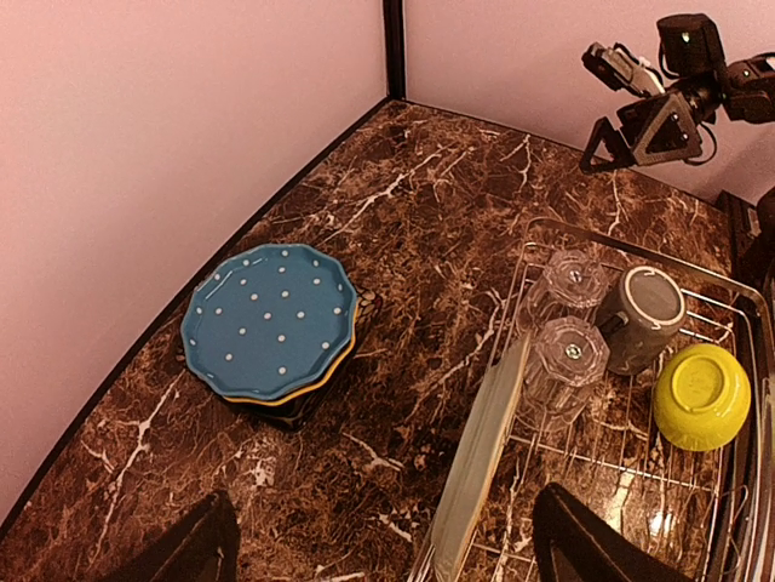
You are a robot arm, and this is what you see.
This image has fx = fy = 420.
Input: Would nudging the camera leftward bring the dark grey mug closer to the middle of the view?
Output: No
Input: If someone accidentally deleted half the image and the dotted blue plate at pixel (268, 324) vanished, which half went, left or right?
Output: Left
